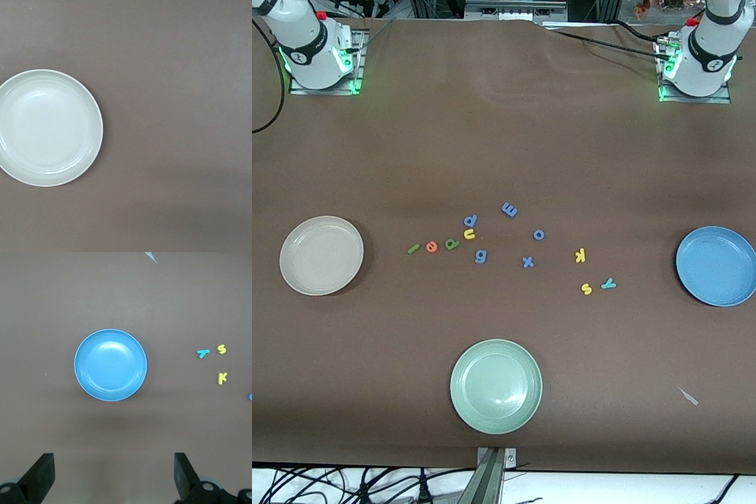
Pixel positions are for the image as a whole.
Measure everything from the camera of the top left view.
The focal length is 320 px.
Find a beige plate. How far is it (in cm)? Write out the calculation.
Location: (44, 127)
Edge pixels: (43, 69), (43, 186)
Apparent span = 186 - 69 = 117 px
True span ≈ 20.0 cm
Depth = focal length * true span / apparent span = 320 * 20.0 / 117 = 54.7 cm
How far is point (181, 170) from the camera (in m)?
0.576
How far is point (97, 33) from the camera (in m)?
0.527
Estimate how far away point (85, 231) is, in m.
0.598
